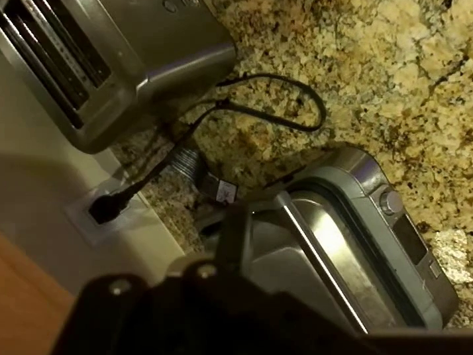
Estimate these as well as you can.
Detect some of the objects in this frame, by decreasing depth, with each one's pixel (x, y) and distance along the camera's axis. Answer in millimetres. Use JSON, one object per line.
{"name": "white wall outlet", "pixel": [94, 233], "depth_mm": 678}
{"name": "black power cord", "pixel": [106, 208], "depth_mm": 677}
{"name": "silver toaster", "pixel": [333, 234], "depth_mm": 598}

